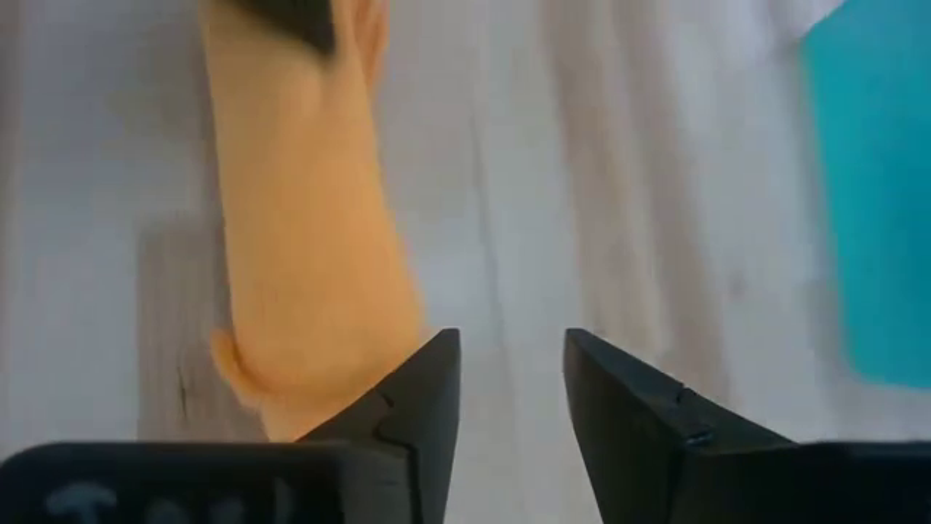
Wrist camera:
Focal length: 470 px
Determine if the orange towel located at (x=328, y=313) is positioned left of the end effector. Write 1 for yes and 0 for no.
1
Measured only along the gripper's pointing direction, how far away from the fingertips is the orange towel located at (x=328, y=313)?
About 1.5 in.
